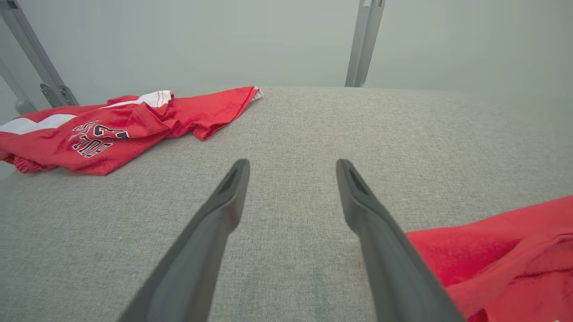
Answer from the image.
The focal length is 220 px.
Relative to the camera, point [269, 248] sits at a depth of 17.3 cm.
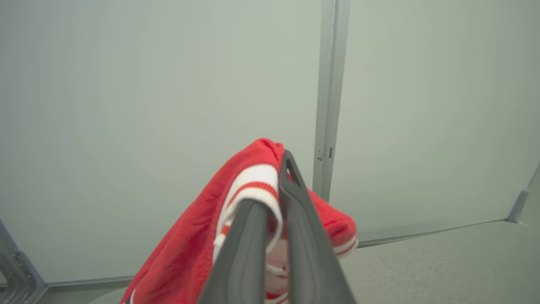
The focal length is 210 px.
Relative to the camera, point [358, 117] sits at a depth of 63.7 cm.
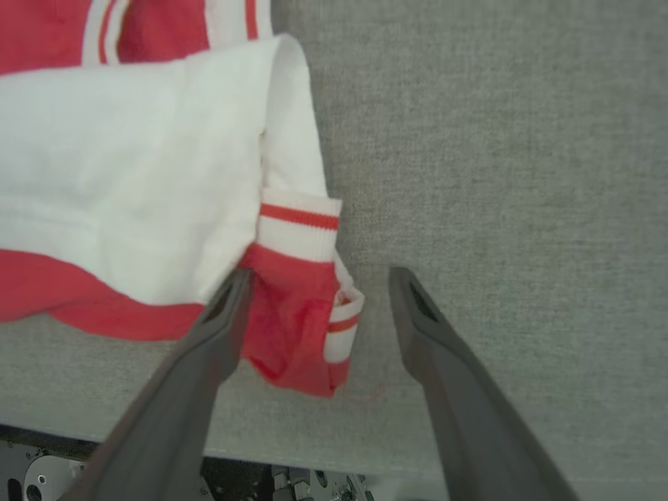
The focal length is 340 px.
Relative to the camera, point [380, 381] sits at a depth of 11.3 cm.
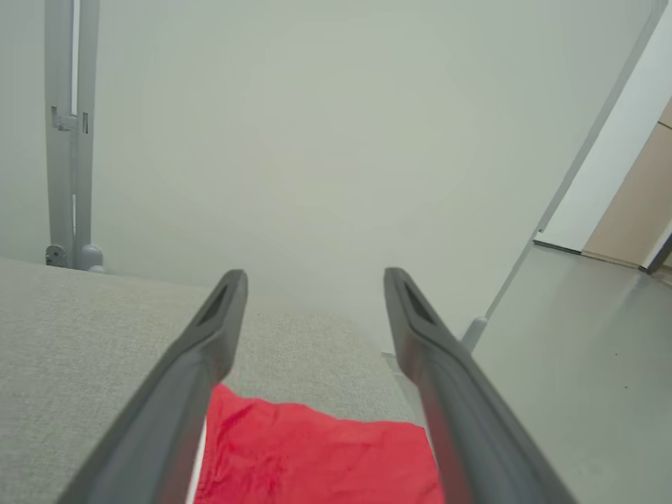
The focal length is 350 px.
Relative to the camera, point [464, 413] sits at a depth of 6.6 cm.
